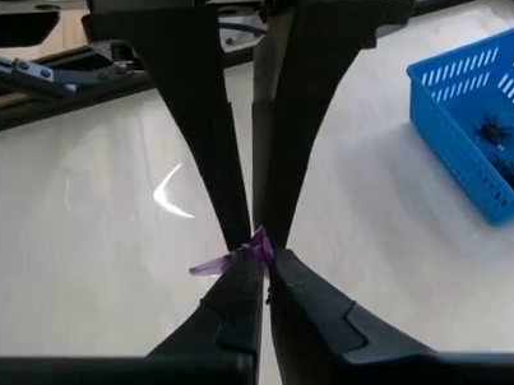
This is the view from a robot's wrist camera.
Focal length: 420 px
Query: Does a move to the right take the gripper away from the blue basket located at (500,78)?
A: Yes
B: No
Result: B
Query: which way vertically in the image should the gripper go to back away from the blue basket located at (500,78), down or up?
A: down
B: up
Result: A
